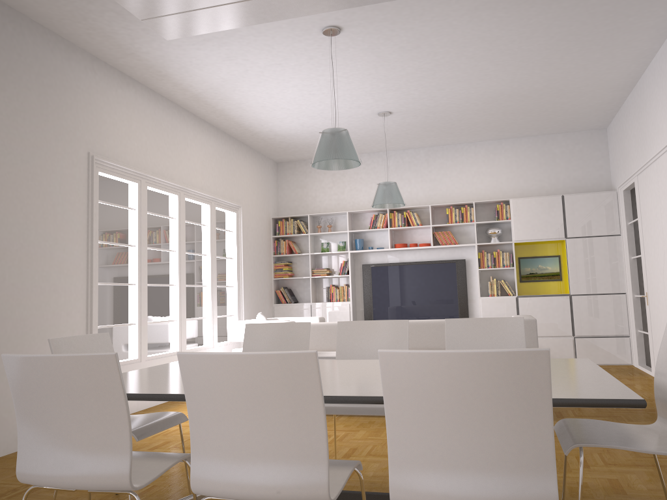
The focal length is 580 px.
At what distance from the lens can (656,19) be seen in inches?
207

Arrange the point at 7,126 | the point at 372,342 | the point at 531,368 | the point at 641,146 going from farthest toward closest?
the point at 641,146 → the point at 7,126 → the point at 372,342 → the point at 531,368

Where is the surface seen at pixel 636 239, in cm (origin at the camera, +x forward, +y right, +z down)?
(799, 419, 2)

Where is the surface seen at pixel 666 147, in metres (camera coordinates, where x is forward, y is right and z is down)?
(5.84, 3.37, -0.92)

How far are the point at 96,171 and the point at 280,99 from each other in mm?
2435

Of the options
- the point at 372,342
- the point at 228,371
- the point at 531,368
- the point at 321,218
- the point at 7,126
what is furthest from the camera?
the point at 321,218

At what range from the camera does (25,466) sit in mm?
2058

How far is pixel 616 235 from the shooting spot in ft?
27.2

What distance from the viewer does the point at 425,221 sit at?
9331 mm

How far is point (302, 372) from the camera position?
1.75 m

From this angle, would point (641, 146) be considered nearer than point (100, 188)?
No

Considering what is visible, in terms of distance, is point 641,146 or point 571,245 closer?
point 641,146

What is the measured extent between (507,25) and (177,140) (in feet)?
13.0

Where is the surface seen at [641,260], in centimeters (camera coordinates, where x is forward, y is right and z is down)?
(795, 424, 31)

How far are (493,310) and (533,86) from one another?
3372 millimetres

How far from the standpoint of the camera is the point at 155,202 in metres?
6.54

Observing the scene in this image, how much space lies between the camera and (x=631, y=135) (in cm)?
732

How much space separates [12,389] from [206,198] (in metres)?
5.67

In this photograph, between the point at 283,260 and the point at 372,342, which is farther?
the point at 283,260

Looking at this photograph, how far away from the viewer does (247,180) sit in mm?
8937

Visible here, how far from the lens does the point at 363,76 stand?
6368 millimetres

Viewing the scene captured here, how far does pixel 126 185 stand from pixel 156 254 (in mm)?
880

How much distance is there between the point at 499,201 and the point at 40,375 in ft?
25.7
